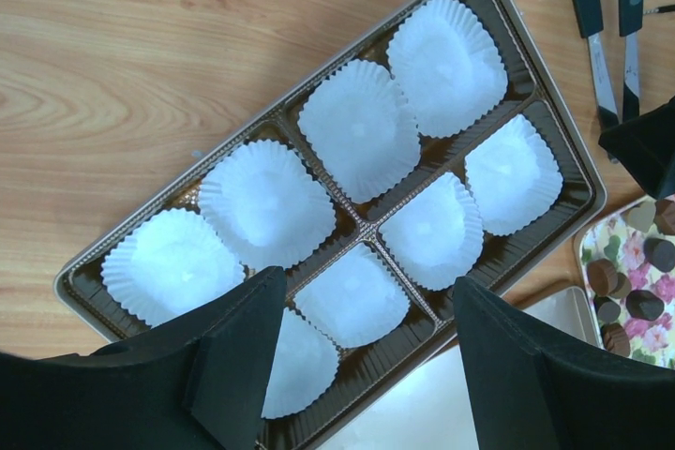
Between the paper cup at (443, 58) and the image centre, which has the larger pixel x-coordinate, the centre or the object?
The object
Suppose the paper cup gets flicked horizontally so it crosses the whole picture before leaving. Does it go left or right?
Left
